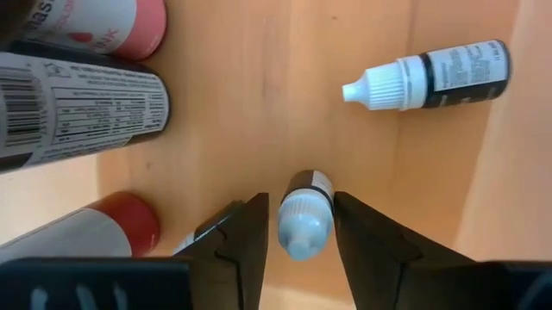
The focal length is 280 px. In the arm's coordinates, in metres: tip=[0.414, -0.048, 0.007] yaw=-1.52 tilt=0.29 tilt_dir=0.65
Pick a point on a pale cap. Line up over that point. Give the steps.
Pale cap: at (304, 222)
Where the gripper would land: (303, 206)
Offset right in the picture: about 0.003 m
Offset up in the picture: about 0.004 m
Picture right, in the arm's axes = (cos(yaw), sin(yaw)) = (cos(-1.52), sin(-1.52)) = (0.051, -0.999)
Picture up, in the arm's axes = (-sin(yaw), cos(yaw)) = (0.999, 0.051)
Move = offset right * picture right + offset up * picture up = 0.003 * (0.051, -0.999) + 0.004 * (0.999, 0.051) = (0.004, -0.003) m
New position = tip + move = (0.414, -0.048) + (0.004, -0.003) = (0.418, -0.051) m
Length of the move = sqrt(0.004^2 + (-0.003)^2) = 0.005 m
Lined up to begin with (within 0.02 m)? 0.005 < 0.02, so yes
